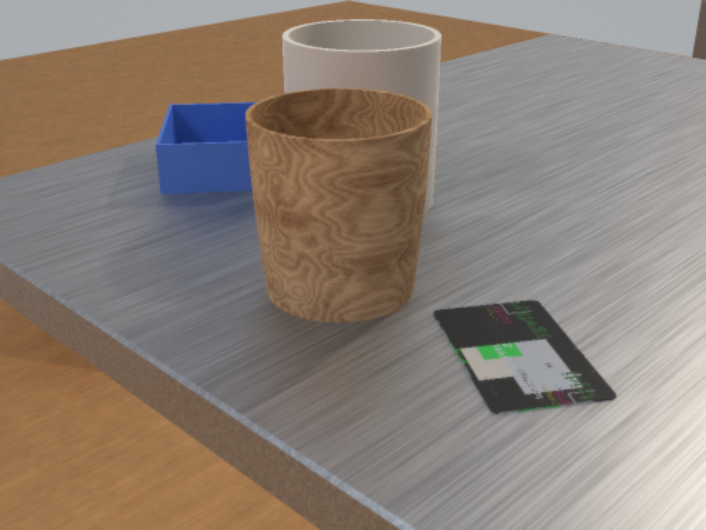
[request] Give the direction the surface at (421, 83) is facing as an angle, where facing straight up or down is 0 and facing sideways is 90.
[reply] 90°
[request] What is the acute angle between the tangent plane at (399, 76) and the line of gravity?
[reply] 0°
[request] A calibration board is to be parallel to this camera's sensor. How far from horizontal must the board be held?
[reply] 64°
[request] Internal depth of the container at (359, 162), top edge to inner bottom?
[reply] 9 cm
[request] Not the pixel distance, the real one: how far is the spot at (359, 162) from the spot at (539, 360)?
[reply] 12 cm
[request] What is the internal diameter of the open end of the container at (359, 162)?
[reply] 8 cm
